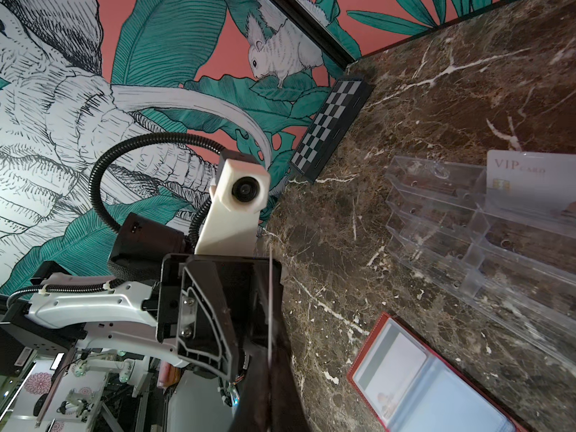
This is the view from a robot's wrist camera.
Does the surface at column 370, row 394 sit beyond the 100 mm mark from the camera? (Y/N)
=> Y.
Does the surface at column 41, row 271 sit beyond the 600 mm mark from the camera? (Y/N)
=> N.
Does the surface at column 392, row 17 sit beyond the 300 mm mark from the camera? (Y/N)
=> Y.
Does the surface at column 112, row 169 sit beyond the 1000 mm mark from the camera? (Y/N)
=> N.
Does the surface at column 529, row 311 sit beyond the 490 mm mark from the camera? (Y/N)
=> N.
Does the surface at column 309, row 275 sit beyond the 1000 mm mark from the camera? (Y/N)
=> N.
